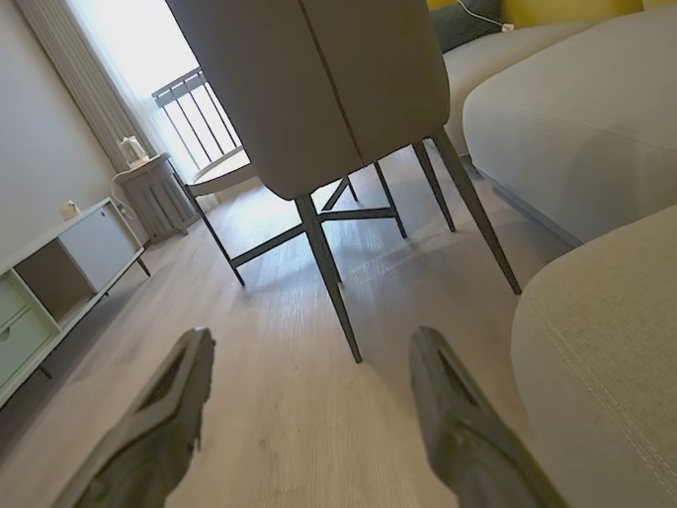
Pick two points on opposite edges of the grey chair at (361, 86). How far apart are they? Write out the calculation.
Physical size ≈ 41.3 cm
Opposite edges: (240, 139), (441, 53)
Size in the image = √((441 - 240)² + (139 - 53)²) = 219 px
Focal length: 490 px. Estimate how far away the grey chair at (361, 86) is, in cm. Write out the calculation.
Depth = focal length × physical size / size in the image = 490 × 41.3 / 219 = 92.4 cm
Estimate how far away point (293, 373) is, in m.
1.254
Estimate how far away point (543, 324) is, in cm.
45.4
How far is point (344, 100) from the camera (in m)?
0.909
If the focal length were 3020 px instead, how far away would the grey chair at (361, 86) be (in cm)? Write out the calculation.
Depth = focal length × physical size / size in the image = 3020 × 41.3 / 219 = 569.5 cm
